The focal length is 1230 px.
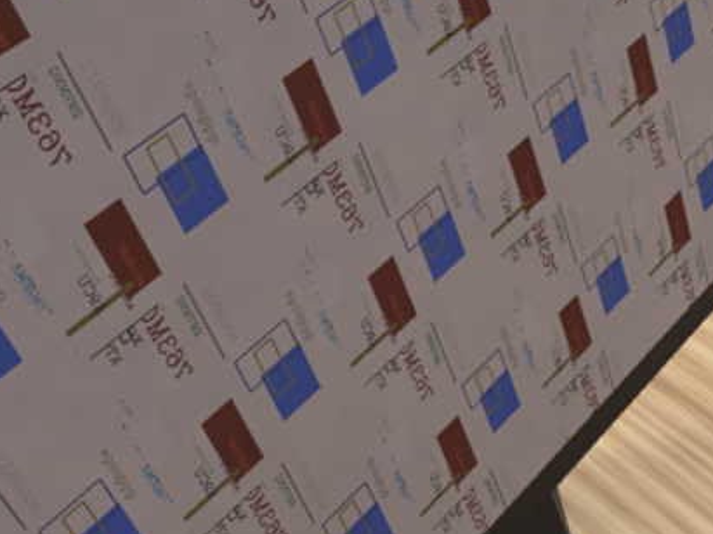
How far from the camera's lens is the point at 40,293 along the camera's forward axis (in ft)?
0.762

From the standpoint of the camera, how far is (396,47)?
0.278 metres

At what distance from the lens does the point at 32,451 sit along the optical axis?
0.779ft

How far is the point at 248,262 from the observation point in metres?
0.263
